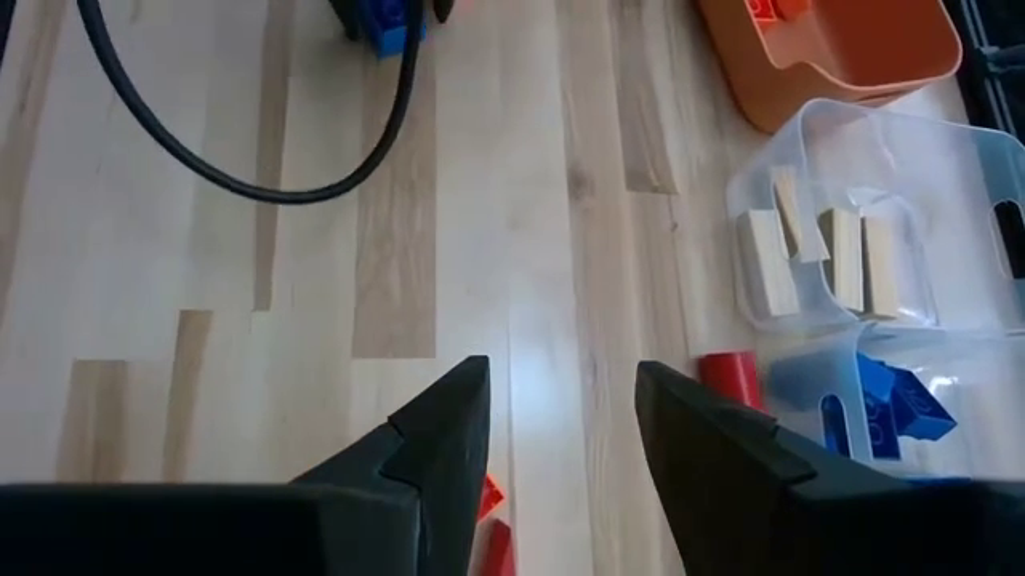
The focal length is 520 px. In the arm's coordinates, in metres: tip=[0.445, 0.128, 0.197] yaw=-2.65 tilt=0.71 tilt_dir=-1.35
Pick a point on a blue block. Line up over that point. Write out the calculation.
Blue block: at (923, 421)
Going straight down, the gripper lands at: (457, 432)
Offset right in the picture ≈ 0.294 m
Offset up in the picture ≈ 0.009 m
Picture right, in the arm's axes = (cos(yaw), sin(yaw)) = (cos(-2.65), sin(-2.65)) = (-0.882, -0.472)
Picture up, in the arm's axes = (-sin(yaw), cos(yaw)) = (0.472, -0.882)
Move = offset right × picture right + offset up × picture up = 0.294 × (-0.882, -0.472) + 0.009 × (0.472, -0.882) = (-0.255, -0.147) m
New position = tip + move = (0.445, 0.128) + (-0.255, -0.147) = (0.190, -0.019) m
Distance to move = √((-0.255)² + (-0.147)²) = 0.294 m
Already lined up (within 0.02 m)? 0.294 ≥ 0.02, so no
